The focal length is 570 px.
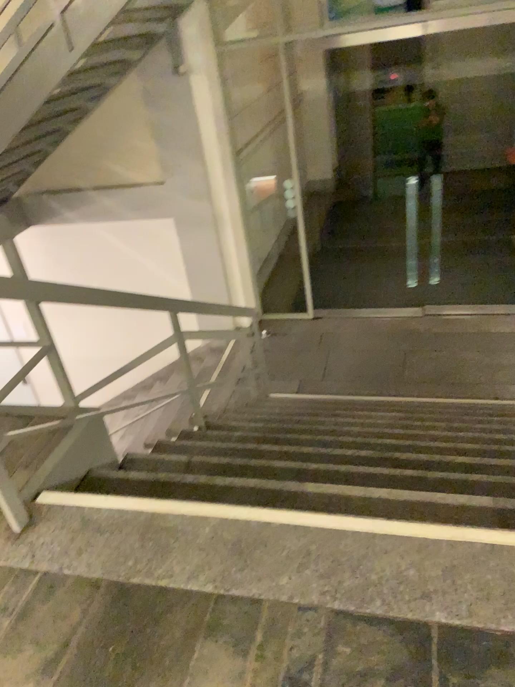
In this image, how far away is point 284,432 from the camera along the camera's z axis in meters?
3.40

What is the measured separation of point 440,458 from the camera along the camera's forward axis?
2691mm

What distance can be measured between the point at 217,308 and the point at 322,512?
206 centimetres

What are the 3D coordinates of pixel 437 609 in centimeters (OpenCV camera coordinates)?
(47, 71, 149)

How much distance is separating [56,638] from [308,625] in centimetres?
70

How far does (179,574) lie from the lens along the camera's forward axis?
1.71 meters

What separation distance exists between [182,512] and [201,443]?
1178mm

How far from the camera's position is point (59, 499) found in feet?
6.74

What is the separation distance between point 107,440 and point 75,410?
0.20m

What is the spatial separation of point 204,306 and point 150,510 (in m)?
1.79

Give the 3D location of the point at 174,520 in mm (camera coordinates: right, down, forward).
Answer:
(-274, 616, 1906)

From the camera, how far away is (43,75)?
4066mm

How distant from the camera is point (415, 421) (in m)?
3.72

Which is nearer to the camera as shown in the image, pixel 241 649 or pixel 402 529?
pixel 241 649

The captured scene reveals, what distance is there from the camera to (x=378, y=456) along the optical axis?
9.12 feet

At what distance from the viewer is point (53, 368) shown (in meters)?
2.38

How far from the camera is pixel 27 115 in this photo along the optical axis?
4.28 meters

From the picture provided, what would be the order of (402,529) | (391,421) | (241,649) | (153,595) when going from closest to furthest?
(241,649)
(153,595)
(402,529)
(391,421)

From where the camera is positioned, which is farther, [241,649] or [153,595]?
[153,595]

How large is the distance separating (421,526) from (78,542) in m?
1.12

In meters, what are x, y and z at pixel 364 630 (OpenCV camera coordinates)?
(0.28, 0.76, 1.47)

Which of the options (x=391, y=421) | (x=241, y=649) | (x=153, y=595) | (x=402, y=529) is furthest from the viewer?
(x=391, y=421)
